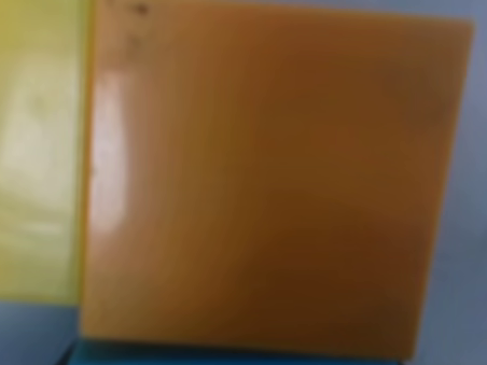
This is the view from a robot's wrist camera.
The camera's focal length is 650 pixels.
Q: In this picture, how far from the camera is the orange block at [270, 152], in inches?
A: Around 3.0 in
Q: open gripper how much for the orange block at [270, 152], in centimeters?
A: Around 4.2 cm
